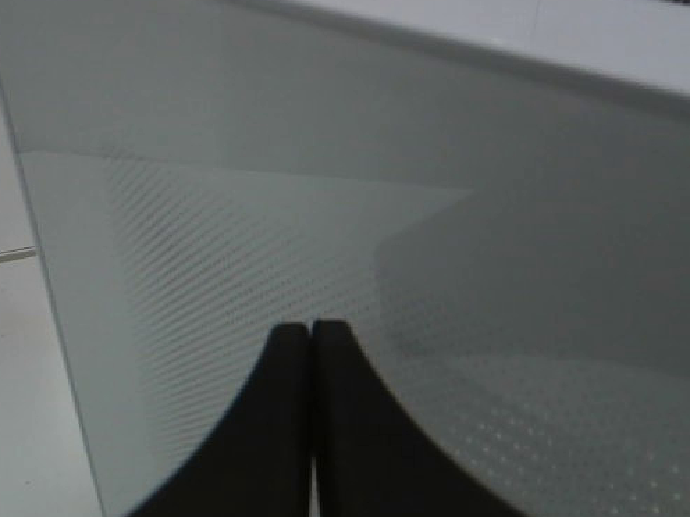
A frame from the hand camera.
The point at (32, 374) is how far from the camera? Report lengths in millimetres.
~404 millimetres
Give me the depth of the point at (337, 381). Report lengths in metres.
~0.096 metres
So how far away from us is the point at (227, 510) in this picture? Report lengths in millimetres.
~69 millimetres
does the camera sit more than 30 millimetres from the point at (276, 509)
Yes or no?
Yes
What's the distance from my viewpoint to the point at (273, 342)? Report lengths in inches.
~4.3 inches
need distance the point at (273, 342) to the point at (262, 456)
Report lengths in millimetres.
~31 millimetres
